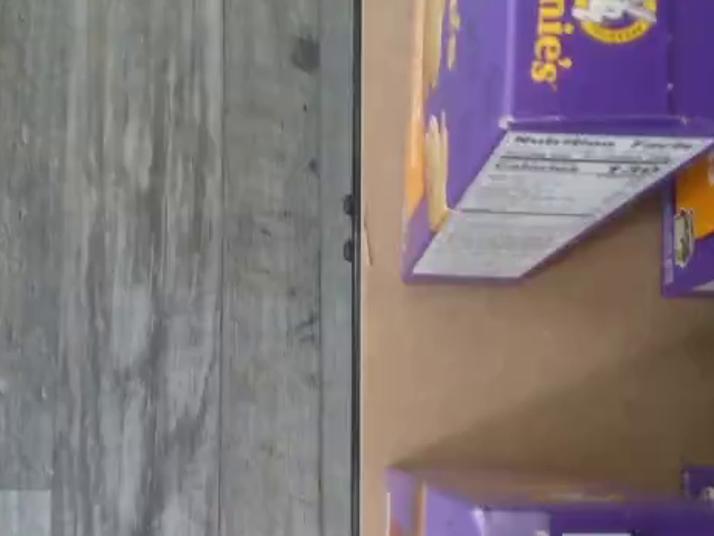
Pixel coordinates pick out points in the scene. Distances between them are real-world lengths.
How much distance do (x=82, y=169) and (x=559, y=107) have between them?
0.316 metres

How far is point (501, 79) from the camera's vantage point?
188 mm

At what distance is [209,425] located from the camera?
43.2cm

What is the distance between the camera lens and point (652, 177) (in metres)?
0.217

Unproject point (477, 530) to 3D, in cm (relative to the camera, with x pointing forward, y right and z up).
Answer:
(17.0, 2.2, -4.8)

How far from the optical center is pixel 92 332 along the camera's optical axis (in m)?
0.436

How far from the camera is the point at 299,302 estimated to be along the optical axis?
444mm

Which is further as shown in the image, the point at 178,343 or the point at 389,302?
the point at 178,343

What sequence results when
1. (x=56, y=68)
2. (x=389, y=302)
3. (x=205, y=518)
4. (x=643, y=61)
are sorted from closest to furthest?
(x=643, y=61) → (x=389, y=302) → (x=205, y=518) → (x=56, y=68)

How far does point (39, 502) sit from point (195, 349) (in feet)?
0.324

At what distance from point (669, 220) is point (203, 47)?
235mm

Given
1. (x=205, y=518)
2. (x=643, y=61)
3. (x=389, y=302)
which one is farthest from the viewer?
(x=205, y=518)

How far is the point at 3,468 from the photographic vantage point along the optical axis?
0.423m

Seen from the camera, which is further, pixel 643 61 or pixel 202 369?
pixel 202 369

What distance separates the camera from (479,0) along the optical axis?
0.698 feet

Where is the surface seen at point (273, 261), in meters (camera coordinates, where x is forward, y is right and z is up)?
(0.447, -0.040, 0.003)

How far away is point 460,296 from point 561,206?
135mm

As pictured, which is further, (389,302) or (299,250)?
(299,250)

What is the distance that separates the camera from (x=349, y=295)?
0.446m

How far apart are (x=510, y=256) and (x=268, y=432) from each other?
0.559 ft

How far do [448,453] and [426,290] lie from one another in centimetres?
6.6

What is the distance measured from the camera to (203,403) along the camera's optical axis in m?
0.433

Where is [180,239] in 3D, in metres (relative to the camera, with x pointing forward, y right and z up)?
(0.446, -0.084, 0.014)
